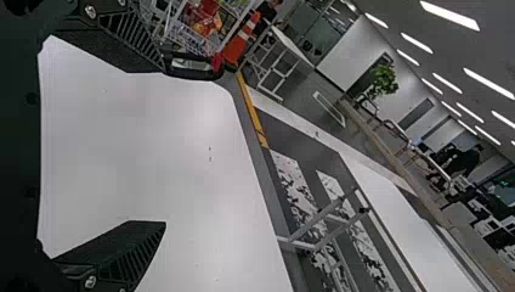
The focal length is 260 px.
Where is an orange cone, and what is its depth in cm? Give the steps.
Location: (233, 50)
Opposite edges: (228, 61), (248, 21)
Size in pixels = sqrt((248 - 228)^2 + (61 - 21)^2) = 45 px
Real size: about 55.0 cm
Depth = focal length * real size / size in pixels = 260 * 55.0 / 45 = 317.8 cm
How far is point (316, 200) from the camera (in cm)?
252.5
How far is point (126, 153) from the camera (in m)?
0.471
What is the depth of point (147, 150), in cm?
51.1
